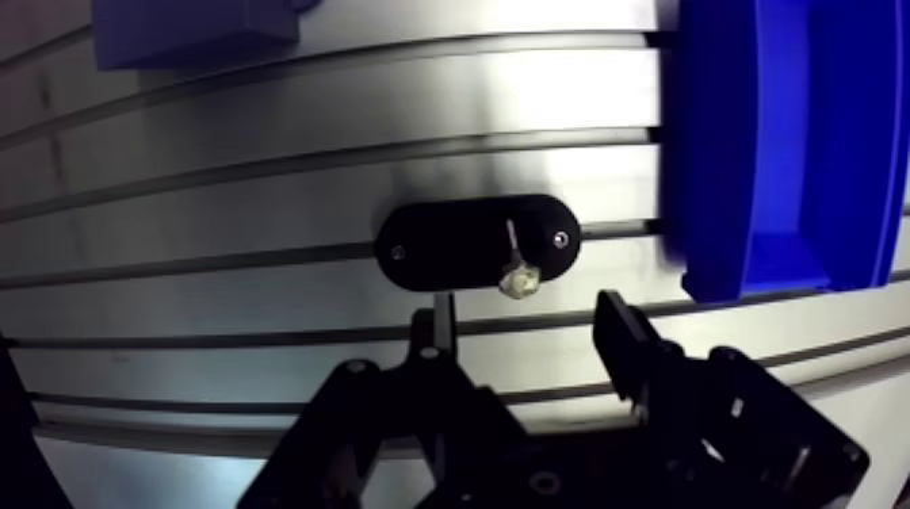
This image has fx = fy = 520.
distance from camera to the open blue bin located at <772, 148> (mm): 241
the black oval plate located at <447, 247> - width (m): 0.045
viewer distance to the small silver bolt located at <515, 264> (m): 0.220
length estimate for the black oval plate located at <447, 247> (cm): 10.4
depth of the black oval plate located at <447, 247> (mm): 257
